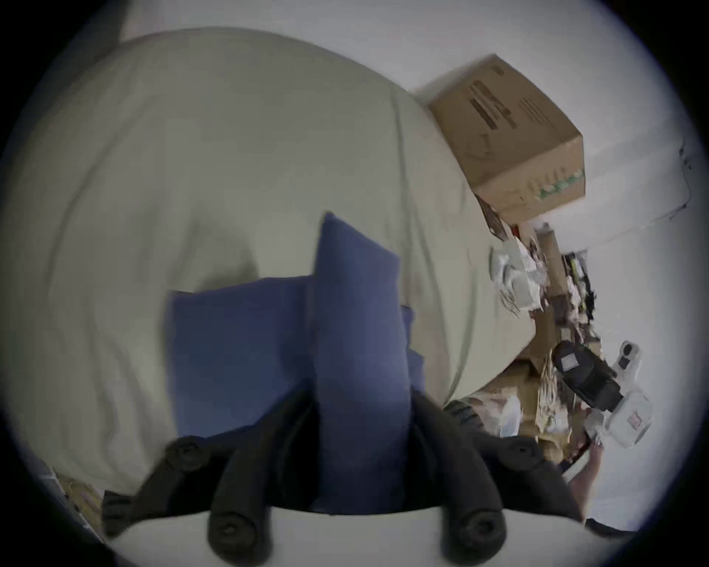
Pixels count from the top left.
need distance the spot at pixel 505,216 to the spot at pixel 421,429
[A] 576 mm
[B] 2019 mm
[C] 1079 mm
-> C
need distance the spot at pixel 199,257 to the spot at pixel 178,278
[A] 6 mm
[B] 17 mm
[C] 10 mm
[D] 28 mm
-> D
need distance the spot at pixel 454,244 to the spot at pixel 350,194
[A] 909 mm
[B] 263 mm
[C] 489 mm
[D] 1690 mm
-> B
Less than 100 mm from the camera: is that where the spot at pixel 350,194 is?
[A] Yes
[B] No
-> B
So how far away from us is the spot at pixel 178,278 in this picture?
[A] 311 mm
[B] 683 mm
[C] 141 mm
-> C
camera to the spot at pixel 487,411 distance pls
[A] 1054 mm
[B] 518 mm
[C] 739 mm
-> B
